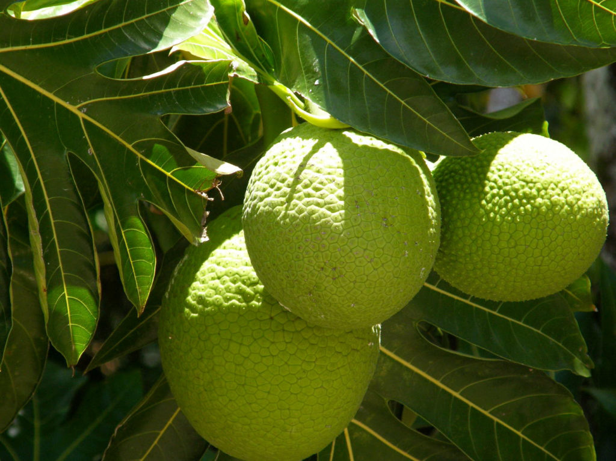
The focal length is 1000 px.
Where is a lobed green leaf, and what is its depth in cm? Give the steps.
Pixel: (482, 399)
Edges: (382, 355), (594, 455)
Span in the image = sqrt((594 - 382)^2 + (455 - 355)^2) = 234 px
Actual span: about 20.4 cm
Distance = focal length * actual span / span in the image = 1000 * 20.4 / 234 = 87.2 cm
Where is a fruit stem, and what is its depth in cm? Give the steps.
Pixel: (302, 112)
Edges: (267, 85), (348, 127)
Span in the image = sqrt((348 - 267)^2 + (127 - 85)^2) = 91 px
Actual span: about 6.5 cm
Distance = focal length * actual span / span in the image = 1000 * 6.5 / 91 = 71.4 cm
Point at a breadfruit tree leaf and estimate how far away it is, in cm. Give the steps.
Pixel: (508, 326)
Edges: (413, 298), (587, 350)
Span in the image = sqrt((587 - 413)^2 + (350 - 298)^2) = 182 px
Actual span: about 15.7 cm
Distance = focal length * actual span / span in the image = 1000 * 15.7 / 182 = 86.3 cm
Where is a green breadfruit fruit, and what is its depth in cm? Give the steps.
Pixel: (340, 225)
Edges: (280, 136), (398, 310)
Span in the image = sqrt((398 - 280)^2 + (310 - 136)^2) = 210 px
Actual span: about 14.1 cm
Distance = focal length * actual span / span in the image = 1000 * 14.1 / 210 = 67.1 cm
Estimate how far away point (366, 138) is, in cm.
69.5
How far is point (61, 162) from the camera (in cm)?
74.6
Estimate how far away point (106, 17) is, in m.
0.723
